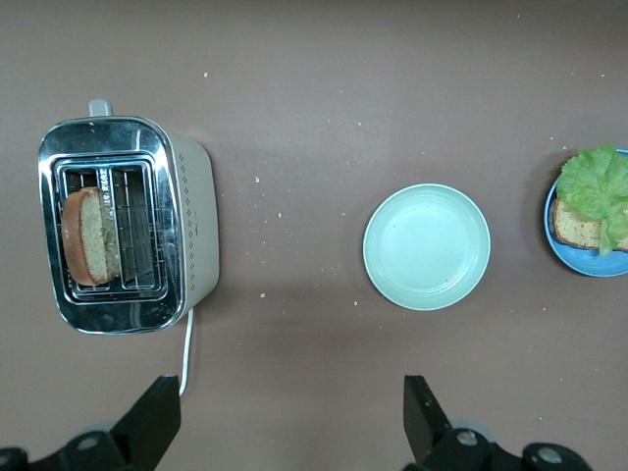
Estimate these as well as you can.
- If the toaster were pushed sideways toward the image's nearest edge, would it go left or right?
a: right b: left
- b: left
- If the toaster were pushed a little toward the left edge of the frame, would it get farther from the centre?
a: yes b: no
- a: yes
